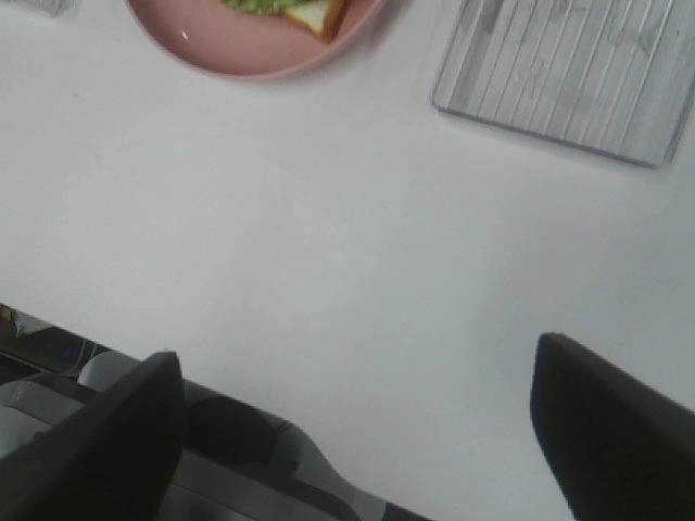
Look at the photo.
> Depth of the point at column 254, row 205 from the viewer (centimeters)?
38.8
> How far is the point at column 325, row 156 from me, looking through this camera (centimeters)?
37.8
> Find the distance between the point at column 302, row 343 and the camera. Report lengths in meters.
0.379
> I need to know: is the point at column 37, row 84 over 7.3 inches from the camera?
Yes
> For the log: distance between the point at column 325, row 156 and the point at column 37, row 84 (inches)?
9.4
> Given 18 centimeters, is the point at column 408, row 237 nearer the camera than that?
No
